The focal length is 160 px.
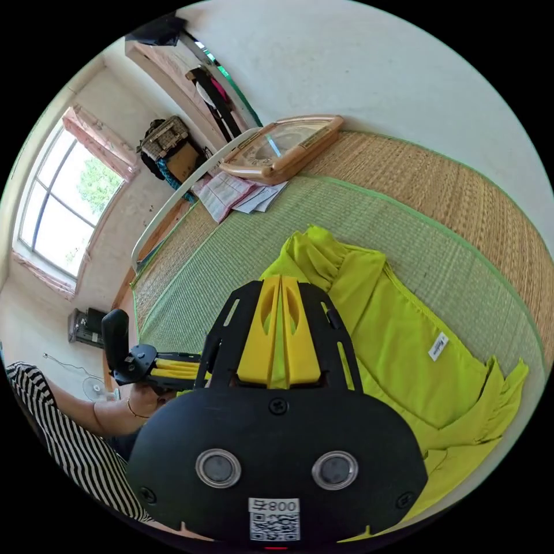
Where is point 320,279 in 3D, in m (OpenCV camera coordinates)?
(0.061, -0.003, 0.235)

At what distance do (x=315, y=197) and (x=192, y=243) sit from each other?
416mm

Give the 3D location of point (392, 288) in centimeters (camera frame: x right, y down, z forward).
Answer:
(16.0, 1.1, 19.7)

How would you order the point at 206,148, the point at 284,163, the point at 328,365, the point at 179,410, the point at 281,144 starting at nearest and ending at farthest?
the point at 179,410
the point at 328,365
the point at 284,163
the point at 281,144
the point at 206,148

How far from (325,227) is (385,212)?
0.118 meters

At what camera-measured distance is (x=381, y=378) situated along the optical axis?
16.1 centimetres

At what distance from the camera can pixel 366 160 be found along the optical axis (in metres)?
0.304

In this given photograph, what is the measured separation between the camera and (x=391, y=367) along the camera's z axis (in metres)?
0.161

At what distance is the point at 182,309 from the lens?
0.388 meters

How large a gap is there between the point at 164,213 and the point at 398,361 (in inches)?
35.11

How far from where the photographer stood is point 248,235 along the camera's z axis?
0.378 metres

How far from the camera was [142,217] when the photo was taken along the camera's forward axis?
6.589 feet

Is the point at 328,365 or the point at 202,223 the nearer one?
the point at 328,365

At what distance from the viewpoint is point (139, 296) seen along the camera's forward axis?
540mm

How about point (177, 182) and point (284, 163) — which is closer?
point (284, 163)

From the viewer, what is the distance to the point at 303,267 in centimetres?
23.6

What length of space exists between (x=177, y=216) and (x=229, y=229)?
8.219 ft

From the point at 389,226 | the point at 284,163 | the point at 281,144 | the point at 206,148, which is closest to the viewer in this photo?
the point at 389,226

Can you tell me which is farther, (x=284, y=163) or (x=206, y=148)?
(x=206, y=148)

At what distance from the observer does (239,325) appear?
0.078 meters

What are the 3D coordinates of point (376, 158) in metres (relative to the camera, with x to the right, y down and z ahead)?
(0.245, -0.308, 0.293)

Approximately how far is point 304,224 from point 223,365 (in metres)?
0.307
